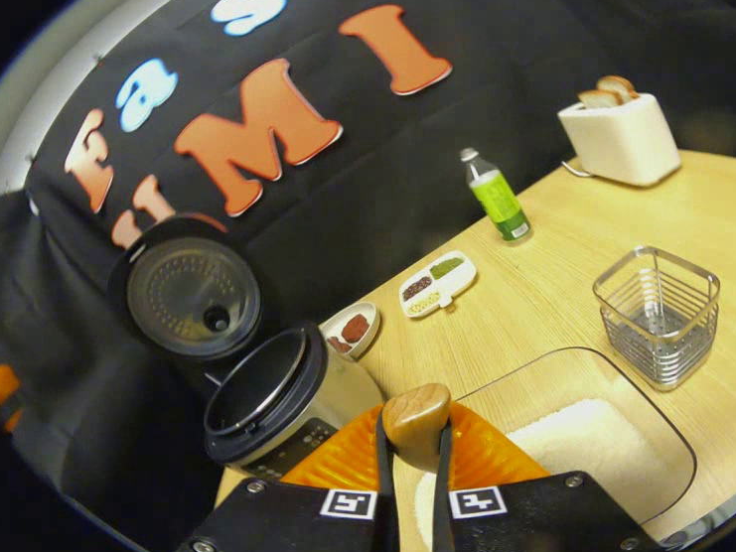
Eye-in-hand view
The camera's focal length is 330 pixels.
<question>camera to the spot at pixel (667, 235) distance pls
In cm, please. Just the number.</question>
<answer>25.8</answer>
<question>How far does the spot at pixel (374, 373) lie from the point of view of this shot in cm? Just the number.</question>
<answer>49.1</answer>
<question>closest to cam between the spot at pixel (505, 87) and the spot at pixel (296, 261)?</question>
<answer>spot at pixel (505, 87)</answer>
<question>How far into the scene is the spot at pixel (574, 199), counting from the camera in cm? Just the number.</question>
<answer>49.0</answer>
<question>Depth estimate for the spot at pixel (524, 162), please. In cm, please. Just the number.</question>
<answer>66.6</answer>
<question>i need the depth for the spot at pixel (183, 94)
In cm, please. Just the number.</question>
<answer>59.3</answer>
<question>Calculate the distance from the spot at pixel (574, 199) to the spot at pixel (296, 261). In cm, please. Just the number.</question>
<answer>67.5</answer>
